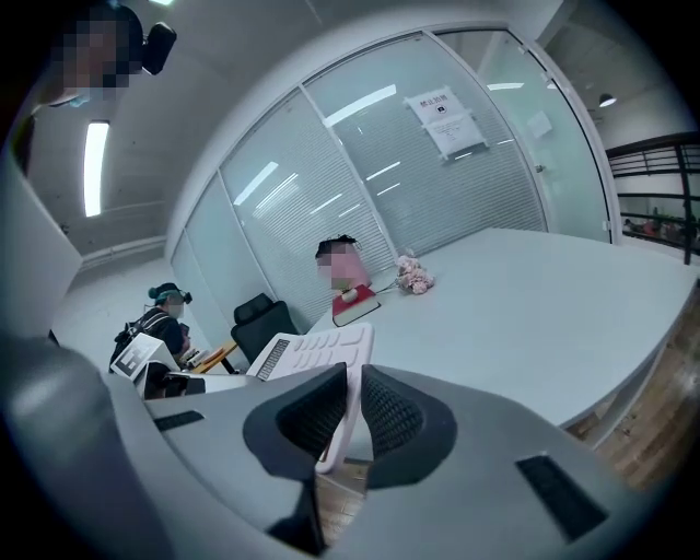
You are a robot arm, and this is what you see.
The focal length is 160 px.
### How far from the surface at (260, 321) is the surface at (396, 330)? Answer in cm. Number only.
125.8

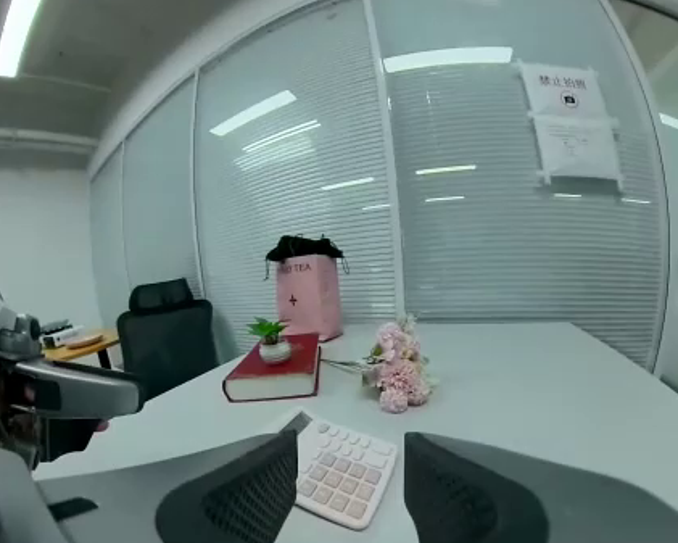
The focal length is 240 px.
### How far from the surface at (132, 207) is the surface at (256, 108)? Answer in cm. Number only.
137.8

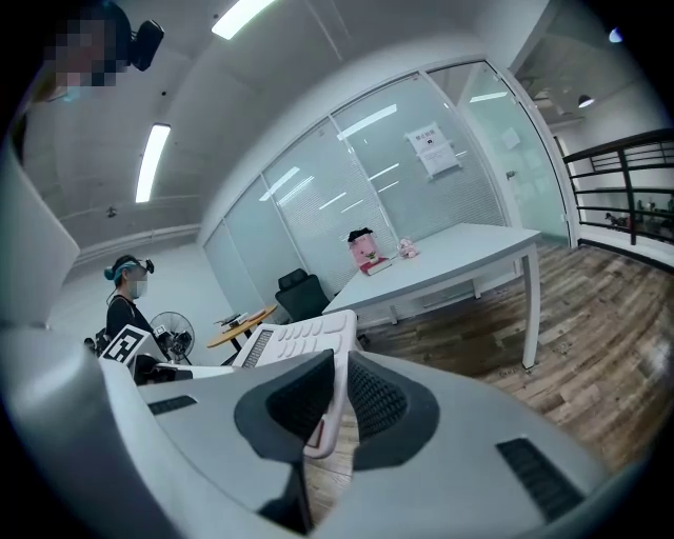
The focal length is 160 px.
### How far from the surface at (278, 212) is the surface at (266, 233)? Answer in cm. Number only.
36.0

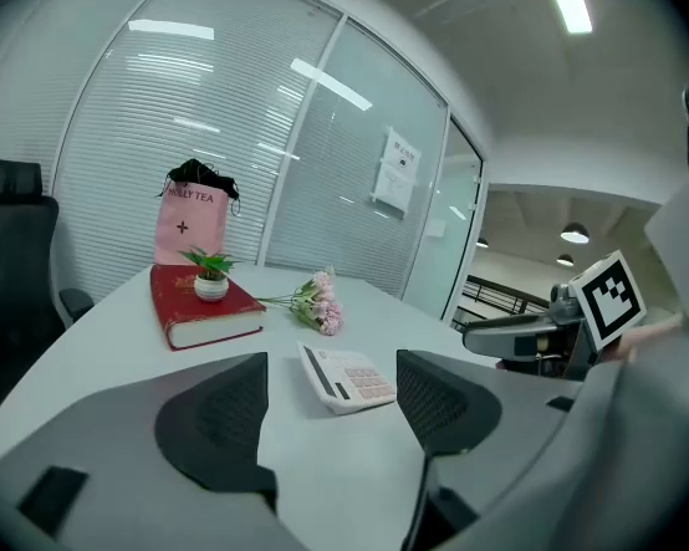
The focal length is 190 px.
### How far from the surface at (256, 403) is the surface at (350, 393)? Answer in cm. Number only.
19.9

